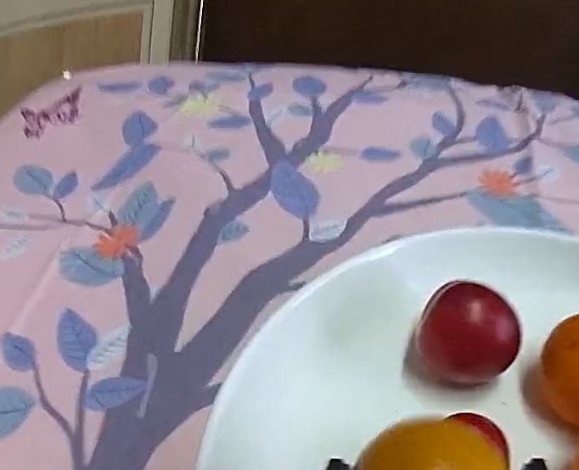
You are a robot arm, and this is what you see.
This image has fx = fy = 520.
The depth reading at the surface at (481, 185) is 30.6 cm.
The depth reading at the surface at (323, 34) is 93.6 cm.
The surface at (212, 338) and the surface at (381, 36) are 84.1 cm apart.
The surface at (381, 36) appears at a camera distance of 92.4 cm.
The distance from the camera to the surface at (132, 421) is 18.9 cm.
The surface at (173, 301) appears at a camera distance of 23.6 cm.
